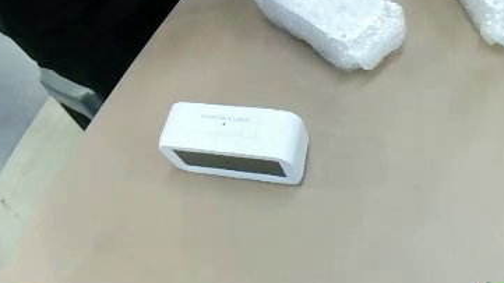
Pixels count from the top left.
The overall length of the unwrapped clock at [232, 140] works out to 5.4 inches.
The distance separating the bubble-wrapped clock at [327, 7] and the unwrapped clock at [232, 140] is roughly 6.9 inches.
